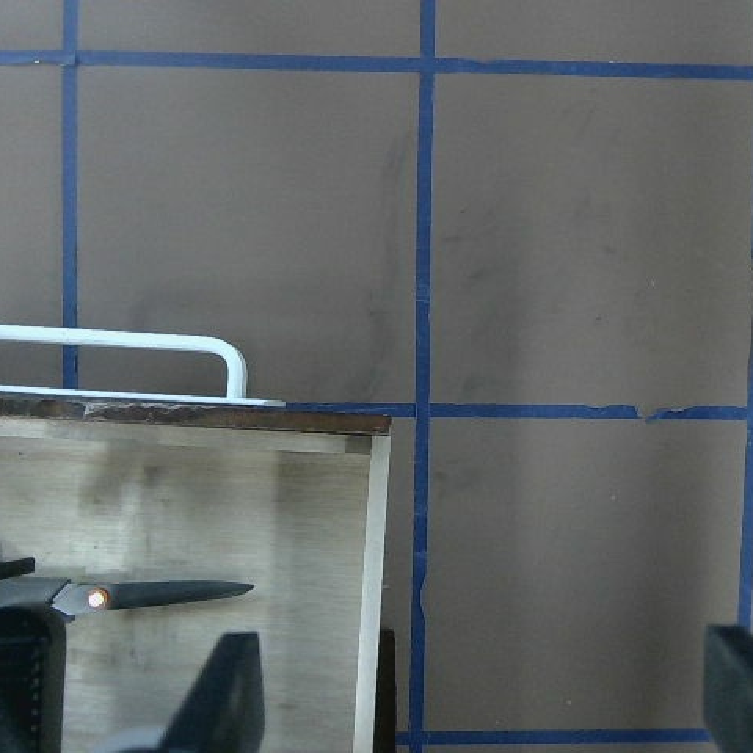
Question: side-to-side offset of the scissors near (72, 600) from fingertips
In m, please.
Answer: 0.201 m left

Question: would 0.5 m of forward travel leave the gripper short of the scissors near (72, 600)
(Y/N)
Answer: N

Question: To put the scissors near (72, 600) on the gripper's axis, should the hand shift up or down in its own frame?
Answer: down

